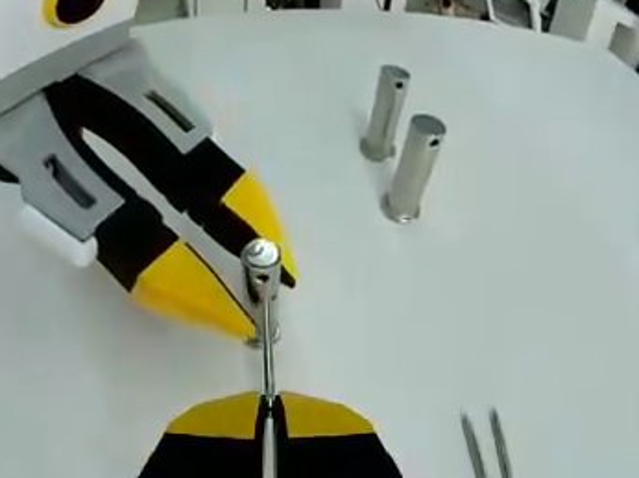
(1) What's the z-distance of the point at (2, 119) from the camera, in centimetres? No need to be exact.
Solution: It's roughly 10 centimetres from the lens.
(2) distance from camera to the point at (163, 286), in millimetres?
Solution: Estimated at 121 millimetres.
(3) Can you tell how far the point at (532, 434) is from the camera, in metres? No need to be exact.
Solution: Its depth is about 0.16 metres.
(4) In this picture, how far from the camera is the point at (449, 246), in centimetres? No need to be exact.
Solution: 23 centimetres from the camera.
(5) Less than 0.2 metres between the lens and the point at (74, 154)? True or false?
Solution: true
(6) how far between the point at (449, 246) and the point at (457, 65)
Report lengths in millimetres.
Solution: I'd say 281 millimetres.
